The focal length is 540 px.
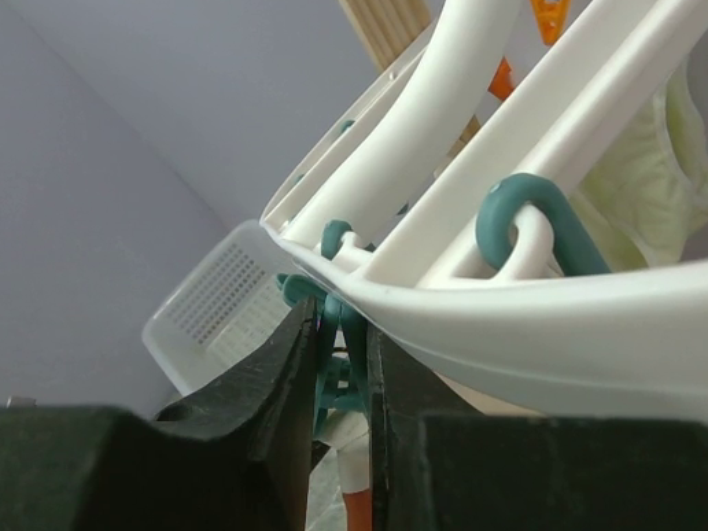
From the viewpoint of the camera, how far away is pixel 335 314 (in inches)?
5.47

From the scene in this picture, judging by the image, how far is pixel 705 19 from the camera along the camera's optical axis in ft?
0.459

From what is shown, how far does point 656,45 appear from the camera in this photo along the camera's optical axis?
13.5 centimetres

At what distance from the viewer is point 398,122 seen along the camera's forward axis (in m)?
0.151

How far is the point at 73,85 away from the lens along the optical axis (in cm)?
78.8

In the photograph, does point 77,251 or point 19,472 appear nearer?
point 19,472

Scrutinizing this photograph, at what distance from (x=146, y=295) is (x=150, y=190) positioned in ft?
0.567

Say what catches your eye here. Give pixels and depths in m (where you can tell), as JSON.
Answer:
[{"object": "smooth white plastic hanger", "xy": [598, 314]}, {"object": "teal clothespin", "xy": [338, 382], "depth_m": 0.144}]

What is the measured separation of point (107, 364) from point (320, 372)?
805 millimetres

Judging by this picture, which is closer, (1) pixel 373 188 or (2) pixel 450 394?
(2) pixel 450 394

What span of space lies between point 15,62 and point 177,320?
1.436 feet

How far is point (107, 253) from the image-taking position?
32.83 inches

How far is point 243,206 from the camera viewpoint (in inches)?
35.47

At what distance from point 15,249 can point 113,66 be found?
0.283 m

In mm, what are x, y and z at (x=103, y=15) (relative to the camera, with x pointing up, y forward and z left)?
(308, 655, 309)

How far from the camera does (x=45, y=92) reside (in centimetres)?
76.1

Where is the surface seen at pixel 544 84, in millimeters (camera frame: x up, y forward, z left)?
(48, 139, -50)

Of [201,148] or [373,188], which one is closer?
[373,188]
